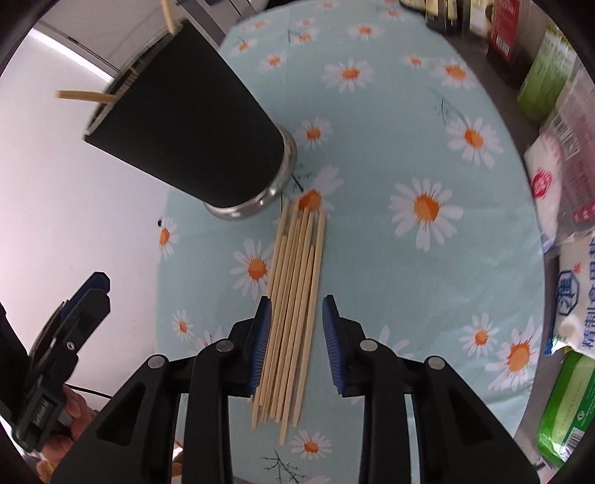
Question: Guess how far the surface at <359, 98> is from the lens. Answer in centimeters.
Answer: Approx. 19.9 cm.

Question: Estimate the camera's range to the chopsticks @ <293, 309>. Answer in centimeters.
Answer: Approx. 18.4 cm.

Question: Between the surface at <121, 172> and the surface at <273, 273>, what's closest to the camera?
Answer: The surface at <273, 273>.

Question: Roughly how far is the surface at <354, 227> from the surface at <440, 375> in the actual scene (centimeters)?
Answer: Approx. 13.6 cm.

Question: The surface at <440, 375>: less than 3 cm from camera? Answer yes or no.
Answer: No.

